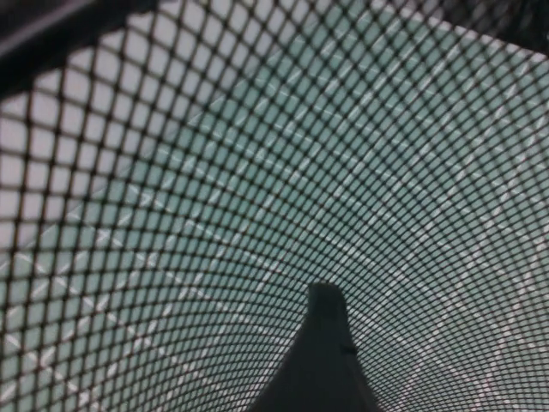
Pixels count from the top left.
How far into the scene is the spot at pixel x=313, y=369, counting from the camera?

Around 7.4cm.

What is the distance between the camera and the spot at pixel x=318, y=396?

Around 6.6cm.

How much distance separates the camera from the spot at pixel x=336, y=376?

7.2cm, roughly.

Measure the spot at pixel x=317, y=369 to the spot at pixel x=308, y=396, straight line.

0.8cm

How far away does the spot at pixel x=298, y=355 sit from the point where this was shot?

Estimated at 7.9cm.

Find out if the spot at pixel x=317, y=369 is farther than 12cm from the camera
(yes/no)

no

